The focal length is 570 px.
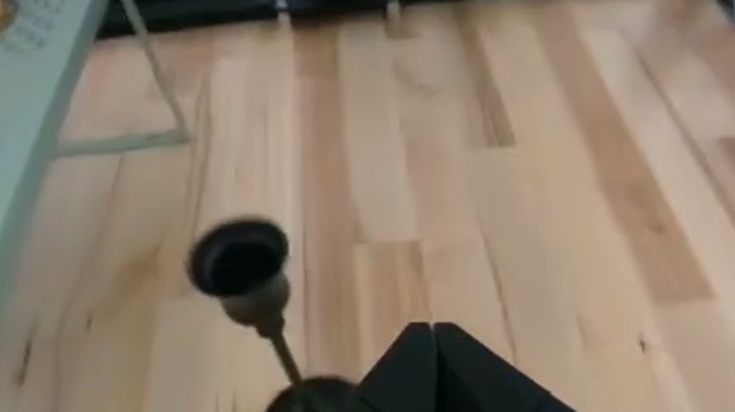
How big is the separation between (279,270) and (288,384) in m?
0.17

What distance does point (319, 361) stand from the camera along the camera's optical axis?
34.5 cm

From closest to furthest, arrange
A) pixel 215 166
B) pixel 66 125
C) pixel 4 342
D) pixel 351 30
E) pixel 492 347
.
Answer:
pixel 492 347 → pixel 4 342 → pixel 215 166 → pixel 66 125 → pixel 351 30

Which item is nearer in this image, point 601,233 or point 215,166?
point 601,233

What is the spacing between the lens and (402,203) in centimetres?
42.4

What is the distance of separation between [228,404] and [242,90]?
0.983ft

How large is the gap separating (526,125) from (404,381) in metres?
0.42

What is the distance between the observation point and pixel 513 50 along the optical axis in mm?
536

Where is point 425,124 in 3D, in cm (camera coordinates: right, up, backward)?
(4.8, 6.7, -47.9)

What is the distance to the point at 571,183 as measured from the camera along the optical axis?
16.60 inches

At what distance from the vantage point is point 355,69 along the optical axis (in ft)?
1.76

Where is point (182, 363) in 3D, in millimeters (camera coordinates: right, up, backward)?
(-116, -99, -352)

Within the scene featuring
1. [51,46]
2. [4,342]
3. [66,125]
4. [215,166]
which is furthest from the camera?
[66,125]

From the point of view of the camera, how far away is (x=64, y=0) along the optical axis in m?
0.34

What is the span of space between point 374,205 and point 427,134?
8.5 centimetres

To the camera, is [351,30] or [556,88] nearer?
[556,88]

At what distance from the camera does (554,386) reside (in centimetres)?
32.0

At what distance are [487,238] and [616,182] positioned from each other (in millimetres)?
111

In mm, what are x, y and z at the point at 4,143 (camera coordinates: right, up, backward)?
(-163, 28, -262)

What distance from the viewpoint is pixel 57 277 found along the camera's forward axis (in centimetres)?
40.7

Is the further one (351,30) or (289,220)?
(351,30)

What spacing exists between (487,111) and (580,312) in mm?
199

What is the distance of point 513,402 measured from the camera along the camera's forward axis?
7.0 centimetres
